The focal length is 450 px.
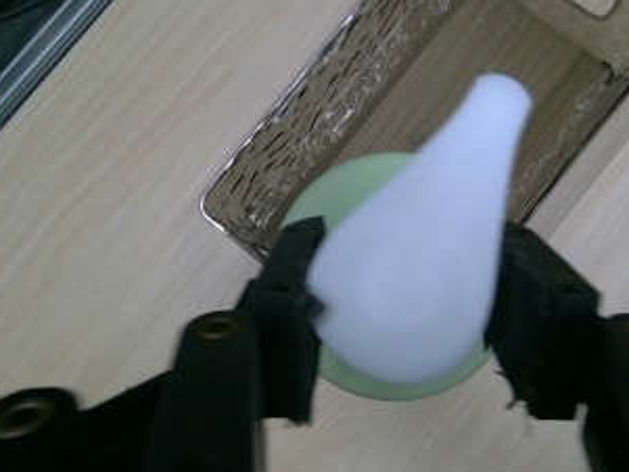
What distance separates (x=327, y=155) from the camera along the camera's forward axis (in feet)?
1.102

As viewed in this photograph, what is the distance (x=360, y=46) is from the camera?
30.0 centimetres

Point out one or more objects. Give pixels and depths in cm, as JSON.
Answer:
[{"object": "bin", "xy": [360, 76], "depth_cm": 33.0}]

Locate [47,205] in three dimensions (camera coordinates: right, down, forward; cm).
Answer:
(-20.5, -2.4, 37.1)

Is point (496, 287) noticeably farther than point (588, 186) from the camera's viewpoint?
No

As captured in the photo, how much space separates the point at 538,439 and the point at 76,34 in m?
1.179

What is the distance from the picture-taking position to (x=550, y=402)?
0.248 ft

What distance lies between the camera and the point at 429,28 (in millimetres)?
329

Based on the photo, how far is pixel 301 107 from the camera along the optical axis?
0.290 meters

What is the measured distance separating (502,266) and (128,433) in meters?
0.071

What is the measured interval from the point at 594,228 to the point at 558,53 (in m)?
0.132

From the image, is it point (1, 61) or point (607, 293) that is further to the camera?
point (1, 61)

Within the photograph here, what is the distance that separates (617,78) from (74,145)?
399mm

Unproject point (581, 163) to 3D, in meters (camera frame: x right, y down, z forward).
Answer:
(0.193, -0.052, 0.306)

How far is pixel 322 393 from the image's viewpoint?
32.6 cm

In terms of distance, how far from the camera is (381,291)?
88mm

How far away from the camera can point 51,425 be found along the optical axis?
58mm

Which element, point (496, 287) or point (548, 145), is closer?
point (496, 287)
